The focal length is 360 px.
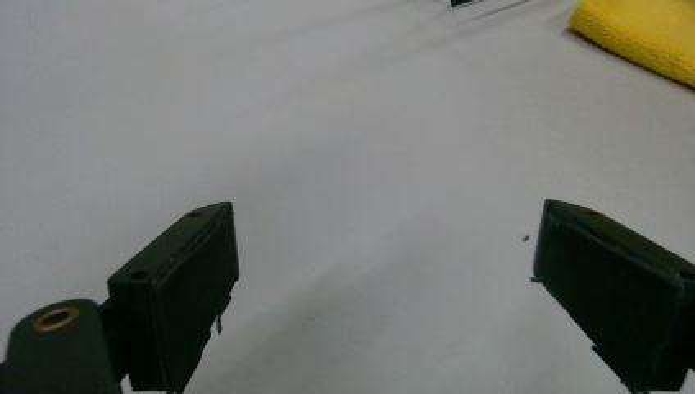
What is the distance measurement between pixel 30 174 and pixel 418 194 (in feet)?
0.59

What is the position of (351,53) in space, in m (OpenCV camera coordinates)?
(0.002, -0.098, 0.243)

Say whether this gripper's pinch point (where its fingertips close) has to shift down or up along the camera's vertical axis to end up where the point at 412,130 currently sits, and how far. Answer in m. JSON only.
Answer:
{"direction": "up", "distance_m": 0.045}

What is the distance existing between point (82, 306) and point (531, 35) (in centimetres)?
32.1

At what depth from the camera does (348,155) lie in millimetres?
184

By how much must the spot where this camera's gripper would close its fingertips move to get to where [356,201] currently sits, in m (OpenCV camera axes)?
(-0.006, -0.006, 0.054)

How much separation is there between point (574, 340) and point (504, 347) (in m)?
0.03

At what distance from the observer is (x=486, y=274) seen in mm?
148

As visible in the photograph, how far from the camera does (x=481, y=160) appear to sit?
0.19 meters

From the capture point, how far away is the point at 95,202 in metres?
0.16

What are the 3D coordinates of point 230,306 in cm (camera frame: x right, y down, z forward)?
(-4.4, 4.1, 13.3)

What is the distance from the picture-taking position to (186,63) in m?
0.22

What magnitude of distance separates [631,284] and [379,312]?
0.09 meters

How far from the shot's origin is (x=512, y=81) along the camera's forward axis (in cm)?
23.6

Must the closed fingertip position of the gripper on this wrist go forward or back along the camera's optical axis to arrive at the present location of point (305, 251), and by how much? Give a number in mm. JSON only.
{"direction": "forward", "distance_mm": 36}

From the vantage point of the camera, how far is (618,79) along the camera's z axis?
0.25 meters

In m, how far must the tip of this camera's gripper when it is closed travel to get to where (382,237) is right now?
0.04

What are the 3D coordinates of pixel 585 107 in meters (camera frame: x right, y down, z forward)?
(0.151, -0.057, 0.224)

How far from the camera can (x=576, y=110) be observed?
0.724ft

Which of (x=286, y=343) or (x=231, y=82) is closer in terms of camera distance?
(x=286, y=343)

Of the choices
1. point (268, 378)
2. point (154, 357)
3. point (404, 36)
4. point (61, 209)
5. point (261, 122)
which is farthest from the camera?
point (404, 36)

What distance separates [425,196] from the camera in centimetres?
17.1

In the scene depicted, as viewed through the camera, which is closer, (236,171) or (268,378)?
(268,378)

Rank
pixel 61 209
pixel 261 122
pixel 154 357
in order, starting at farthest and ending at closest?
pixel 261 122
pixel 61 209
pixel 154 357

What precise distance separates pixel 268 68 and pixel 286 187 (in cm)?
9.9

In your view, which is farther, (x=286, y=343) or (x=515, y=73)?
(x=515, y=73)
